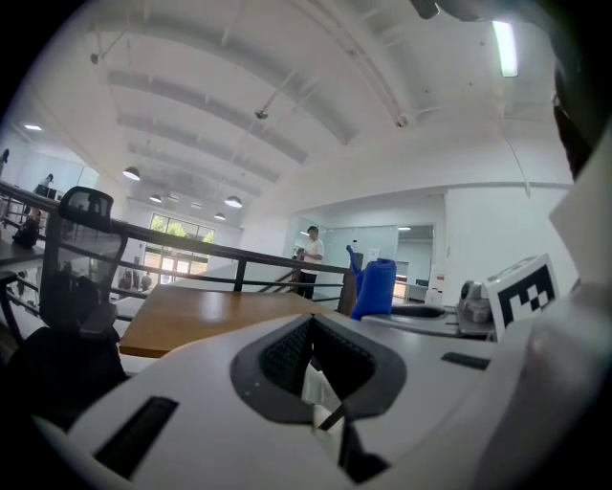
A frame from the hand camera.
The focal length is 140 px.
In the comparison between the spot at x=296, y=172 and the blue cloth seen at x=374, y=286, the closer to the camera is the blue cloth seen at x=374, y=286.
In the comparison between the spot at x=295, y=200 and the spot at x=230, y=226, the closer to the camera is the spot at x=295, y=200.
In the comparison between the spot at x=336, y=127 and the spot at x=415, y=211, the closer to the camera is the spot at x=336, y=127.
